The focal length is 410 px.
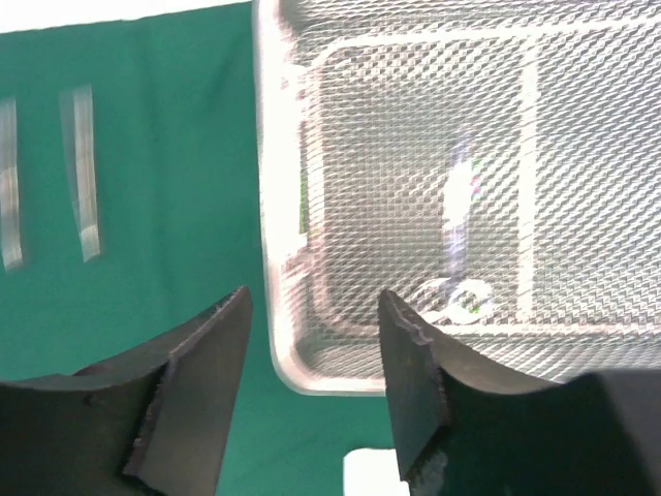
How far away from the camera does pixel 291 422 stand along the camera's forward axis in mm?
324

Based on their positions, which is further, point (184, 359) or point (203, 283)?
point (203, 283)

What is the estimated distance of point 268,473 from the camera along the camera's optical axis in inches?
13.05

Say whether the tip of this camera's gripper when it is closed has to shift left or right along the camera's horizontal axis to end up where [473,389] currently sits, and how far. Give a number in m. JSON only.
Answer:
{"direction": "right", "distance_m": 0.027}

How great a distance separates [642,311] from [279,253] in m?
0.263

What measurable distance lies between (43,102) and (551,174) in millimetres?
384

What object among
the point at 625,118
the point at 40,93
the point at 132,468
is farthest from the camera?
the point at 40,93

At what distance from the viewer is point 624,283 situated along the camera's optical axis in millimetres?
286

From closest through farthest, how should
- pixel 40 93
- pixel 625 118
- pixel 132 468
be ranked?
pixel 132 468 < pixel 625 118 < pixel 40 93

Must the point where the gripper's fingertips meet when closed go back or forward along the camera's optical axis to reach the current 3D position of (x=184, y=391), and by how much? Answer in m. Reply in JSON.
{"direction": "back", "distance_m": 0.069}

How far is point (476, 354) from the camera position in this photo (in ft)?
0.286

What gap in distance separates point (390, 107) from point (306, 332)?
0.172 metres

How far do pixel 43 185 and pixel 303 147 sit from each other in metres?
0.212

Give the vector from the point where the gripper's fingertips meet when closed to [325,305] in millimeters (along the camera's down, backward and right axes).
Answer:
(22, -159, 3)

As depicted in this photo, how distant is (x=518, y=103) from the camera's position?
0.278m

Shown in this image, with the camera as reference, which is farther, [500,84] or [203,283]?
[203,283]

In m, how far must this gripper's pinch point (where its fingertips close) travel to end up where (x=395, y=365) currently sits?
0.049

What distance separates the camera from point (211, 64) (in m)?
0.295

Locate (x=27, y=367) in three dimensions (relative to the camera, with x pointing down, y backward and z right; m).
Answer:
(0.096, -0.341, -0.259)

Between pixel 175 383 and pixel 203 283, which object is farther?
pixel 203 283

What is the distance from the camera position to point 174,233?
31.4 cm

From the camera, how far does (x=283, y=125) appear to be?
0.777 ft

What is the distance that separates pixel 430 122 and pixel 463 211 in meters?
0.067

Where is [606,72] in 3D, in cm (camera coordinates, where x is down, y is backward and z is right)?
(-12.3, -27.1, 18.7)

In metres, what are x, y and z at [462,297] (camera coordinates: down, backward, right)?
(0.032, -0.297, 0.097)

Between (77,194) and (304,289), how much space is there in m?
0.197

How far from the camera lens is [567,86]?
27.4 centimetres
